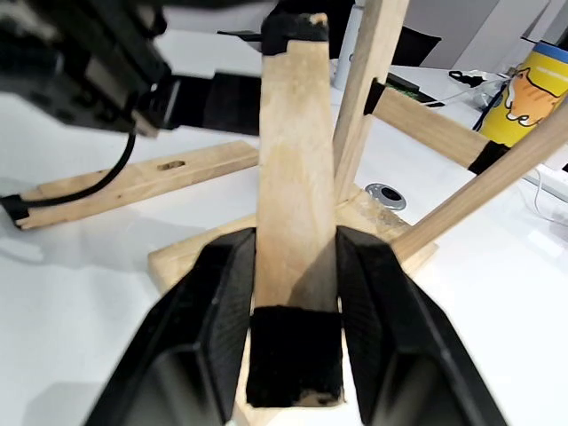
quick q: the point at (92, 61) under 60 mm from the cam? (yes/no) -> No
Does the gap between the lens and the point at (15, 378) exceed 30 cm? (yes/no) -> No
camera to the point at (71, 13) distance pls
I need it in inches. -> It's roughly 3 in from the lens.
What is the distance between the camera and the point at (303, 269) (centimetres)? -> Somewhere near 9 cm.
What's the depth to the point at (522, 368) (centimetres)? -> Estimated at 23 cm.
